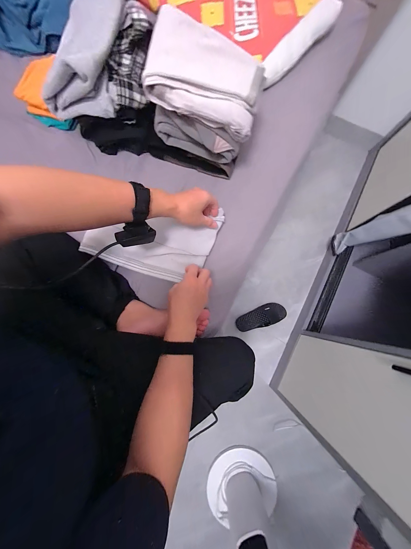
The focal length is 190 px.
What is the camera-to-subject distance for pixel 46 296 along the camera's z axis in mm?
430

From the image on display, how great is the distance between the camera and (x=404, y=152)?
935mm

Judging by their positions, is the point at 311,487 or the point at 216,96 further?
the point at 311,487

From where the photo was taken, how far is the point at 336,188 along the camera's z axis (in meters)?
1.101

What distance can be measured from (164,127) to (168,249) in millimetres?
290

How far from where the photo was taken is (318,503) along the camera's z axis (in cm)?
92.9

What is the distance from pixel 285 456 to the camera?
2.698ft

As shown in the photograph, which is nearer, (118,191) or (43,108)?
(118,191)

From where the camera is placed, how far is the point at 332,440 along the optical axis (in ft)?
1.550

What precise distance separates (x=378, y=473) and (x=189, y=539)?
0.900 metres

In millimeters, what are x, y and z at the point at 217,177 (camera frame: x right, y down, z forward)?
(34, -277, 545)

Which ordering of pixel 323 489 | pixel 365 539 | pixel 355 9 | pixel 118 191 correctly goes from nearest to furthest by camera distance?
pixel 118 191
pixel 355 9
pixel 365 539
pixel 323 489

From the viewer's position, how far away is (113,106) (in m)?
0.429

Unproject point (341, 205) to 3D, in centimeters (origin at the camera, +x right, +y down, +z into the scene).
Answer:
(77.8, -39.2, 108.5)

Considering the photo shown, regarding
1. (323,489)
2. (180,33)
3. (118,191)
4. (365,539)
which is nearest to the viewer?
(118,191)

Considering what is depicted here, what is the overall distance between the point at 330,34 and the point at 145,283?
0.977m

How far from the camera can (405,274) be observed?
2.224 ft

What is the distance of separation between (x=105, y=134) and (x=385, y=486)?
3.126ft

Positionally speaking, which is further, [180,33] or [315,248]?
[315,248]

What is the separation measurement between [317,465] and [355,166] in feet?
5.034

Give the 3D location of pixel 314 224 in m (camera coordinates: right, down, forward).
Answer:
(0.594, -0.272, 1.039)

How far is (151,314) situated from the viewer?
46.7 centimetres

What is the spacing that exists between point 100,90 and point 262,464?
1.323 metres
